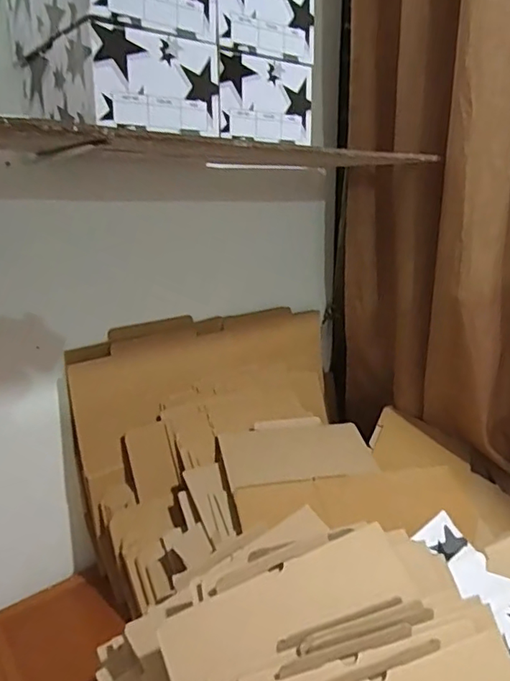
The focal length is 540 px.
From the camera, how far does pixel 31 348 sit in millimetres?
848

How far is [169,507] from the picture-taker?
91.6cm

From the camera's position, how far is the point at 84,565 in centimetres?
97.1

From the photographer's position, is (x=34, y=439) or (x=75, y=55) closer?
(x=75, y=55)

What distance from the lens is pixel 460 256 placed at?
0.85 m

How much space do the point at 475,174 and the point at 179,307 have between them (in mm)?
533

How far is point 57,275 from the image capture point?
2.851 feet

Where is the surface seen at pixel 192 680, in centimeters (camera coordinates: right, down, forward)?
(-6.0, 32.8, 53.8)

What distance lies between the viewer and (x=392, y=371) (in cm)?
105.8

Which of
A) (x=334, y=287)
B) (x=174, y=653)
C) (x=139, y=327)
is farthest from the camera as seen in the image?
(x=334, y=287)

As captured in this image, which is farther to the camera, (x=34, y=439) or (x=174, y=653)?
(x=34, y=439)

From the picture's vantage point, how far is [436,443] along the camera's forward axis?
1006mm

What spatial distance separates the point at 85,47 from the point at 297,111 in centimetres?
27.0

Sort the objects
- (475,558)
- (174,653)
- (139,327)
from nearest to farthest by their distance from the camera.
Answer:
(174,653), (475,558), (139,327)

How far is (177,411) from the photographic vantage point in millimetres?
967

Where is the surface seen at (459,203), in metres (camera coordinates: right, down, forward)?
(0.318, -0.213, 0.825)

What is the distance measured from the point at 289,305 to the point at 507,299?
0.41 m

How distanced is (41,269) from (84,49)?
39.8cm

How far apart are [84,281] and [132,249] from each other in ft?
0.31

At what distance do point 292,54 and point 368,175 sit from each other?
1.230ft

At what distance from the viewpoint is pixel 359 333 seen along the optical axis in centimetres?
110.7

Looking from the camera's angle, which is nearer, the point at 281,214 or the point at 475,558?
the point at 475,558

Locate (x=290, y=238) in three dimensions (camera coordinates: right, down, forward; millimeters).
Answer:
(72, -205, 1078)
